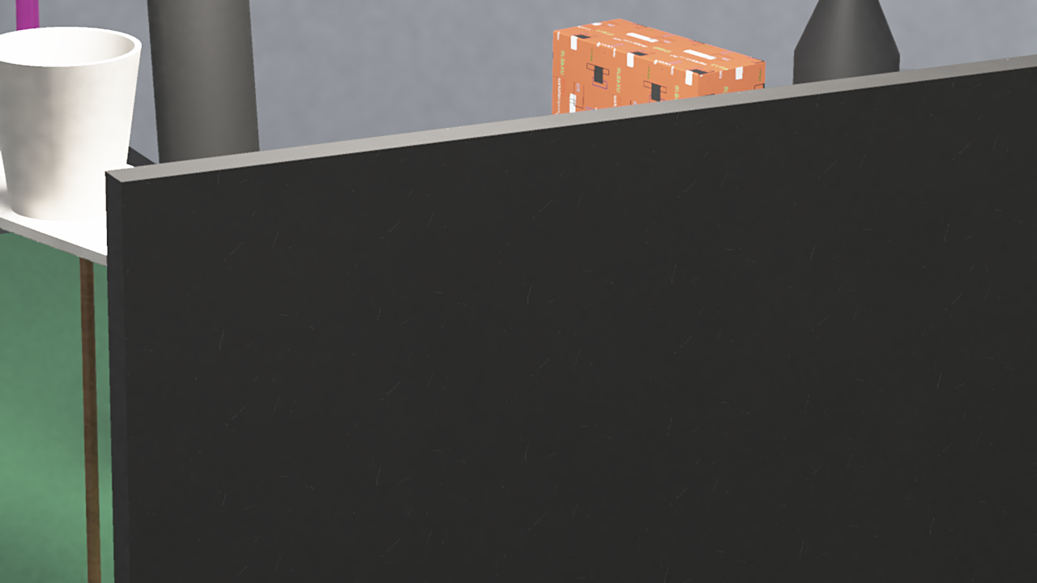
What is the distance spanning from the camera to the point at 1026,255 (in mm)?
1858

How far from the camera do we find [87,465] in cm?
207.0

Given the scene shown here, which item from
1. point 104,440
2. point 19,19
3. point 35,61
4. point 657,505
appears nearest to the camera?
point 657,505

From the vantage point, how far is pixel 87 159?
196.7cm

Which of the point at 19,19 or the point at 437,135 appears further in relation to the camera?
the point at 19,19

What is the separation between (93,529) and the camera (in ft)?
6.830

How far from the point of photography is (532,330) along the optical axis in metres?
1.733

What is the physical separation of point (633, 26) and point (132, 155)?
168.8cm

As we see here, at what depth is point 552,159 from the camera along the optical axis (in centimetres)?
171.2

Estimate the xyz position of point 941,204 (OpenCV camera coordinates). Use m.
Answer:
(0.209, -0.043, 1.824)

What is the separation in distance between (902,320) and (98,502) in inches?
19.87

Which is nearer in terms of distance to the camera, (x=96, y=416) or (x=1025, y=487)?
(x=1025, y=487)

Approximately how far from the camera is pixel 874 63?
8.554ft

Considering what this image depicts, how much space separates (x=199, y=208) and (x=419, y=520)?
0.654 feet

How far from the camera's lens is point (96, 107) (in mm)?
1956

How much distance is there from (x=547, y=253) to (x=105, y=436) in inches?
29.25

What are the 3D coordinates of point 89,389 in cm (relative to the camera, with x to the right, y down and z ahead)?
(-23.9, 5.4, 205.6)
